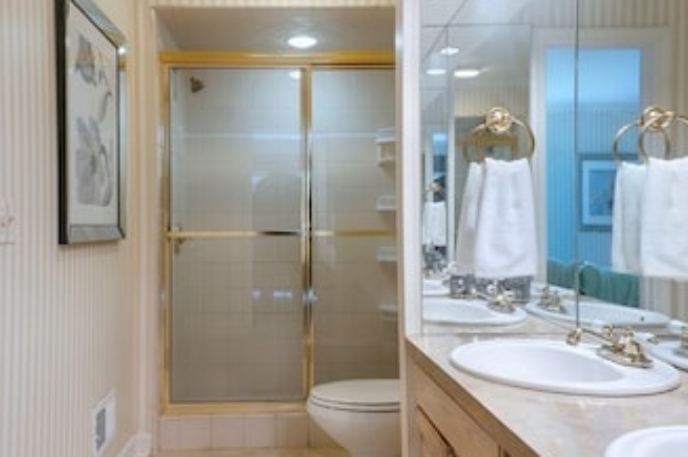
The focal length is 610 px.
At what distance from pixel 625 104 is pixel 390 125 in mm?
1883

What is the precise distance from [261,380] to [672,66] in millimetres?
2554

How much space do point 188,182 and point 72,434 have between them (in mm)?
1608

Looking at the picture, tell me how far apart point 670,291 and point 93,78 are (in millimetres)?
1905

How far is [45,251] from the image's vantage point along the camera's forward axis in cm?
177

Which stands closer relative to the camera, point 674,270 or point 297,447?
point 674,270

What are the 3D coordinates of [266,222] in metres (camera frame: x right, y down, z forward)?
(-0.45, -0.04, 3.41)

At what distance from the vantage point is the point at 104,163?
225cm

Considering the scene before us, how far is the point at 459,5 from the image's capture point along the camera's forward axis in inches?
77.8

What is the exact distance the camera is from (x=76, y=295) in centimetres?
206

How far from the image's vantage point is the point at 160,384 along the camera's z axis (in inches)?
122

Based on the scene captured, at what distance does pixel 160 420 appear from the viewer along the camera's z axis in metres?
3.08

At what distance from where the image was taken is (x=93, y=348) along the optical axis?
7.46ft

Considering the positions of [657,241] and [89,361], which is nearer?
[657,241]

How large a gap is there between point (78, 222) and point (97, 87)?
546mm

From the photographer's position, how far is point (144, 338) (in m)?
2.99

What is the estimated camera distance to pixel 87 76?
2064mm

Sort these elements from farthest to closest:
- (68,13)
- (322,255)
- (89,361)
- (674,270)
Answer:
(322,255), (89,361), (68,13), (674,270)

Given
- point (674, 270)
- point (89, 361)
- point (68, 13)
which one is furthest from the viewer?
point (89, 361)

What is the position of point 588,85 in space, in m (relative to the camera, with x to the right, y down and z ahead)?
(0.66, -0.40, 1.76)

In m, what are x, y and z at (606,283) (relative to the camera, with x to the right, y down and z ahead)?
(0.69, 0.14, 1.75)

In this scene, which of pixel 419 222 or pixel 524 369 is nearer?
pixel 524 369

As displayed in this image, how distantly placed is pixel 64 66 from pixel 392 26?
209 centimetres
